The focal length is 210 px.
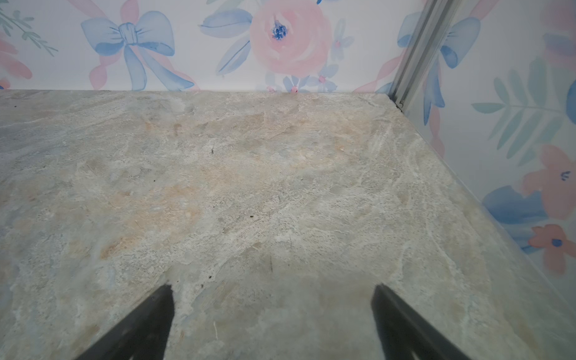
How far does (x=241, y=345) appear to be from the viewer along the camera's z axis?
0.485ft

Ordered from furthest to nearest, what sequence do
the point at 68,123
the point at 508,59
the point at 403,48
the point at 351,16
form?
the point at 403,48, the point at 351,16, the point at 68,123, the point at 508,59

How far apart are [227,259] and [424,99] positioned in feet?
1.38

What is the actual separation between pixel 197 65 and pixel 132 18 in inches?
4.25

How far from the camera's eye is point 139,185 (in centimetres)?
22.8

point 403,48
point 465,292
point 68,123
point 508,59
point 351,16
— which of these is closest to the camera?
point 465,292

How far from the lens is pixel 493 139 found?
29.2 cm

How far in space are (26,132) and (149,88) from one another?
7.19 inches

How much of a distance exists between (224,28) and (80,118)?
0.26 metres

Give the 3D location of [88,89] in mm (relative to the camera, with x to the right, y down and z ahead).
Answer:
(-377, -160, 371)

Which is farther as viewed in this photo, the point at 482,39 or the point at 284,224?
the point at 482,39

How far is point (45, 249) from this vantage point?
175mm

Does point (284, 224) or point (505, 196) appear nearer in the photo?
point (284, 224)

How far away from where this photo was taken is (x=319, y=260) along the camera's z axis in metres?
0.19

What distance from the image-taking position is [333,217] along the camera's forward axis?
0.727 ft

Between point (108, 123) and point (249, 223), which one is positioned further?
point (108, 123)

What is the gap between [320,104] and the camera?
37.3 centimetres

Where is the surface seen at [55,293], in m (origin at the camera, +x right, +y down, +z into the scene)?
(-0.184, 0.084, 0.156)

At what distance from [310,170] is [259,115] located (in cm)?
13.7

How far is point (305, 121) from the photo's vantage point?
0.34 metres

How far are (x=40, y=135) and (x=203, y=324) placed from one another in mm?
344

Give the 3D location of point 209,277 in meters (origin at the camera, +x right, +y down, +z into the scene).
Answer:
(-0.066, 0.077, 0.174)

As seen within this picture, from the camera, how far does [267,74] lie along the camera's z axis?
40.0 centimetres
